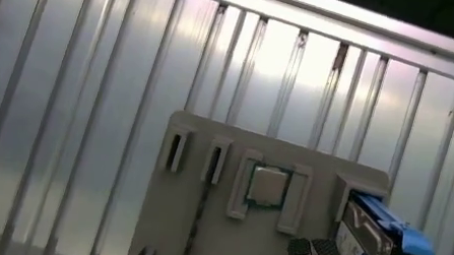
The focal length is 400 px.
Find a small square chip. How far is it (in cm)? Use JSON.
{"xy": [266, 186], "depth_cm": 35.5}
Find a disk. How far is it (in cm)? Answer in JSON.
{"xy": [381, 240], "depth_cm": 23.6}
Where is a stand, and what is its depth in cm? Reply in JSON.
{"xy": [203, 222], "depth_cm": 36.1}
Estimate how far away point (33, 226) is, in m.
0.364
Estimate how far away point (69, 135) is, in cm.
36.8
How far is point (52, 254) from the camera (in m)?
0.364
